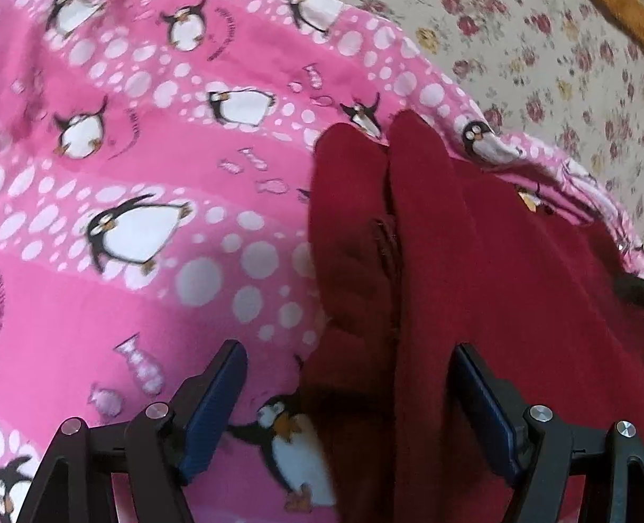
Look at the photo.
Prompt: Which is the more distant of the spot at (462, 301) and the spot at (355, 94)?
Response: The spot at (355, 94).

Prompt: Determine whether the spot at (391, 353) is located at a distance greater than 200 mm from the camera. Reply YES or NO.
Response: NO.

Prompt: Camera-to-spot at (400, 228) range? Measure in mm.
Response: Around 135 mm.

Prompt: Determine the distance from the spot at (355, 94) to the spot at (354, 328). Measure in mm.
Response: Around 222 mm.

